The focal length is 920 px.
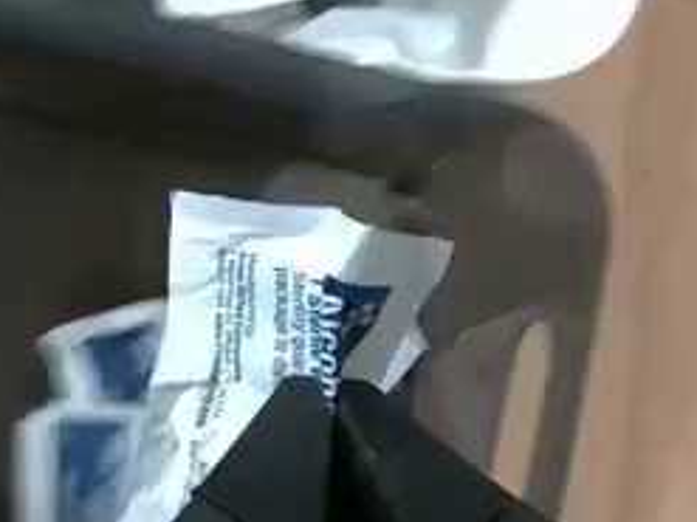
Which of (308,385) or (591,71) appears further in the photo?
(591,71)

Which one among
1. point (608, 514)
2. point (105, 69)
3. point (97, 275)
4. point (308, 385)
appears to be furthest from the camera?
point (608, 514)

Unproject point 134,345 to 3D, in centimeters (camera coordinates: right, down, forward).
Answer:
(-5.4, 2.1, 22.5)

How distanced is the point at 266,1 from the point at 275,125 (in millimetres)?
33

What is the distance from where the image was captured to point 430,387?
0.26 m

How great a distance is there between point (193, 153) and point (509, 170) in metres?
0.09

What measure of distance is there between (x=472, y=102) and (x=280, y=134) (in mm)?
63

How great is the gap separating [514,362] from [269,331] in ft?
0.56

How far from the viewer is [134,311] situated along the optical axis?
22.3cm

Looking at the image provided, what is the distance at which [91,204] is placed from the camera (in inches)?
9.51

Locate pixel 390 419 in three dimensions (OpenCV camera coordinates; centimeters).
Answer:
(0.4, 1.6, 9.5)

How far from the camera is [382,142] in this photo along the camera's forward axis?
0.732 feet

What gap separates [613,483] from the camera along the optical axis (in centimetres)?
26.8

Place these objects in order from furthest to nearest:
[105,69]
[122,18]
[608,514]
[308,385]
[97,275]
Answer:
1. [608,514]
2. [97,275]
3. [105,69]
4. [122,18]
5. [308,385]

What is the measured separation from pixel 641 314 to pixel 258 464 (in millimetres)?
213

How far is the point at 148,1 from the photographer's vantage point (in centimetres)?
23.3

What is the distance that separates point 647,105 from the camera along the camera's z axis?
0.909 feet

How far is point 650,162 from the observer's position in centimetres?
27.6

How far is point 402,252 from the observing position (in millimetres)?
103

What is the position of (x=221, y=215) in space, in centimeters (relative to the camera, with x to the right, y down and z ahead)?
(-1.5, -0.5, 10.6)

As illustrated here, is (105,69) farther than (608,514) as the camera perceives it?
No

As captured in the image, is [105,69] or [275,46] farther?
[105,69]

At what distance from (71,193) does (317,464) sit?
177 mm
